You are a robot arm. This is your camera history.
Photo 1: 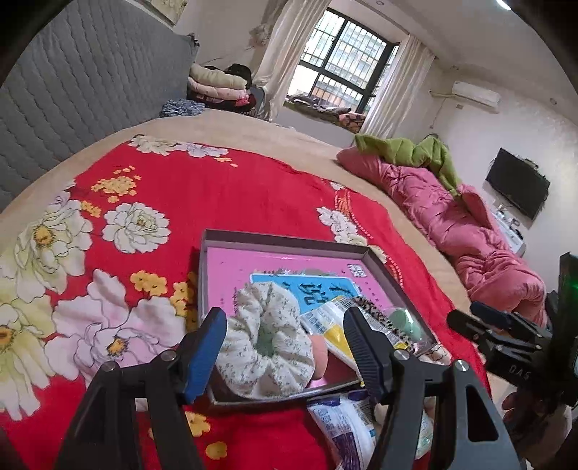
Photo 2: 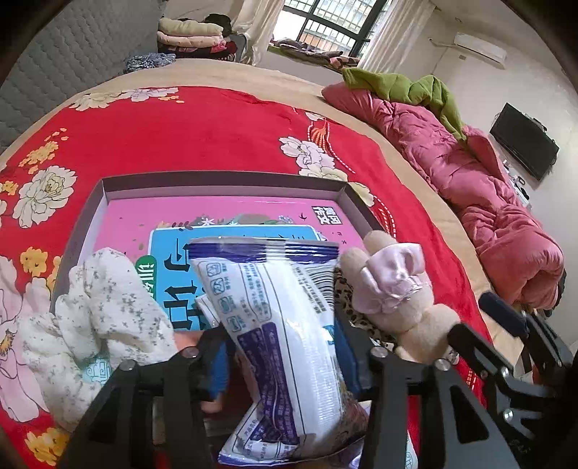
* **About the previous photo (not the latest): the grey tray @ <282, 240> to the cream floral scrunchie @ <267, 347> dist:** 19.7 centimeters
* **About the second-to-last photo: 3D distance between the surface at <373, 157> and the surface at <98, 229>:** 113.6 centimeters
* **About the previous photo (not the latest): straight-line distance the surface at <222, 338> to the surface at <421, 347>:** 27.1 centimeters
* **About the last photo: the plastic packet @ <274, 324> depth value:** 8.2 centimeters
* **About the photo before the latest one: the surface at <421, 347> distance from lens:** 24.2 centimeters
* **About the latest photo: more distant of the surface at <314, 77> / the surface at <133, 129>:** the surface at <314, 77>
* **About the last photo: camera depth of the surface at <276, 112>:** 43.1 centimeters
